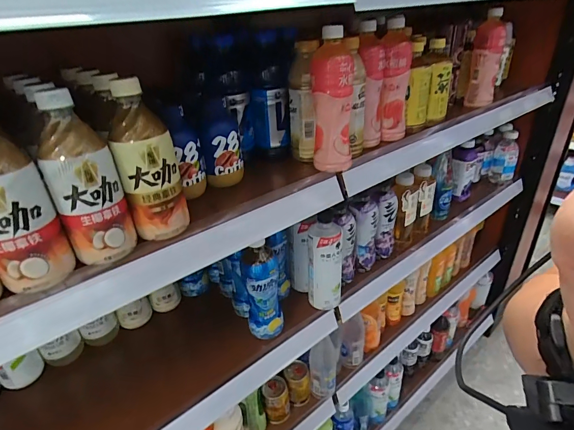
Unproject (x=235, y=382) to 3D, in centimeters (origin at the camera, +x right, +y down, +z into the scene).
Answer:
(-8.7, 28.2, 60.1)

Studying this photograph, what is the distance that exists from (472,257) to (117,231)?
1179 millimetres

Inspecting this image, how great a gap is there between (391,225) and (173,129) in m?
0.521

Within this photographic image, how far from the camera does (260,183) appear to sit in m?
0.651

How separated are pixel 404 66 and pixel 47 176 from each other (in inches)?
22.79

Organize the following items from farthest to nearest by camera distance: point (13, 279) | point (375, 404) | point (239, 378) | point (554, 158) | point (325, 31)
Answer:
1. point (554, 158)
2. point (375, 404)
3. point (239, 378)
4. point (325, 31)
5. point (13, 279)

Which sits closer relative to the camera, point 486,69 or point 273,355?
point 273,355

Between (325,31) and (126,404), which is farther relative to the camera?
(126,404)

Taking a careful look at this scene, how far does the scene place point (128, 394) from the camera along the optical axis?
731 millimetres

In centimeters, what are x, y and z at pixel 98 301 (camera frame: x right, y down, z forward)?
(-20.5, 9.4, 38.9)

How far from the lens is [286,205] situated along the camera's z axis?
0.521 metres

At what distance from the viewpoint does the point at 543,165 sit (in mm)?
1218

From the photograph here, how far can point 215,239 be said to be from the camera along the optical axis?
0.454 metres

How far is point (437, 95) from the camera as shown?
0.725 metres

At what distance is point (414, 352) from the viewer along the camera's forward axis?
1.134m

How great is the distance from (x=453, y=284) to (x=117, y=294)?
1.076 meters

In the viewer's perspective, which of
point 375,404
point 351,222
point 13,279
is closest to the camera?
point 13,279

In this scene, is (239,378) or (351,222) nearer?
(239,378)

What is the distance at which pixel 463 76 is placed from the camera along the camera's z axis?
874mm

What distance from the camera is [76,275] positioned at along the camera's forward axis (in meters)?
0.379

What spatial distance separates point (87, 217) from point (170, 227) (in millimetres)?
92

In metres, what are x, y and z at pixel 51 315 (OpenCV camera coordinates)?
(-0.240, 0.103, 0.365)

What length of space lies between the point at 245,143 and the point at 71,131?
1.006 feet
